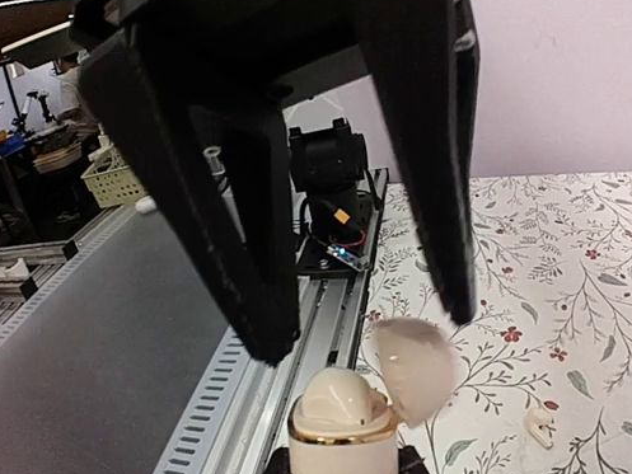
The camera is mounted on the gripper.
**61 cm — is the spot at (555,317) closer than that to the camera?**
Yes.

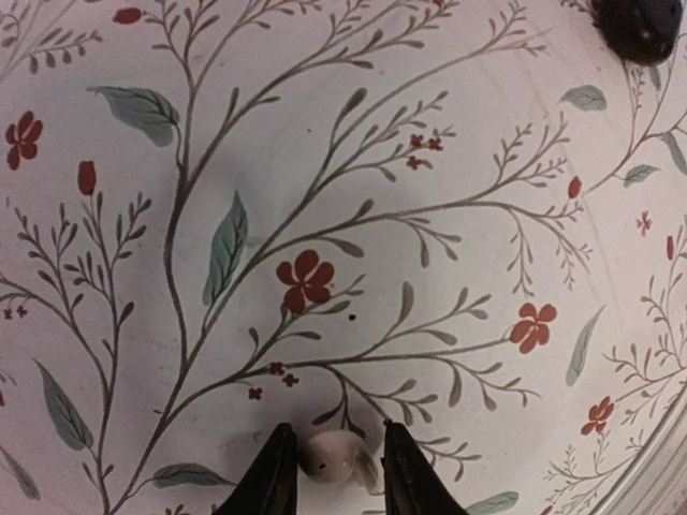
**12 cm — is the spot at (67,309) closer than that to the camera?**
Yes.

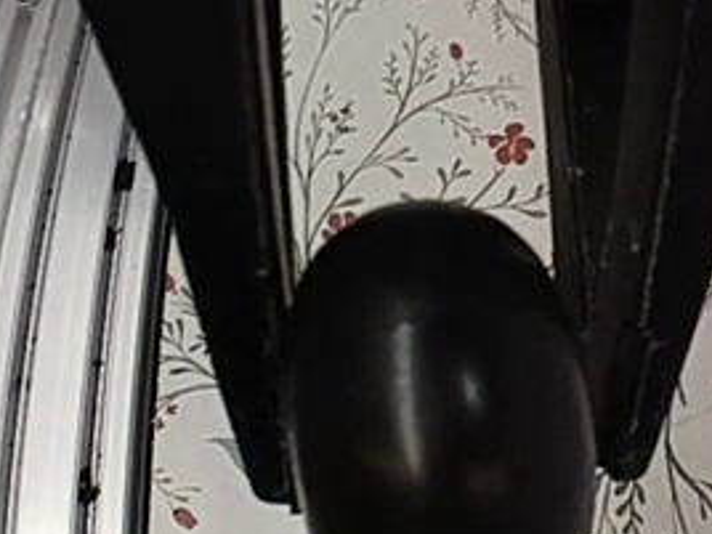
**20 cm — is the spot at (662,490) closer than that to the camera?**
No.

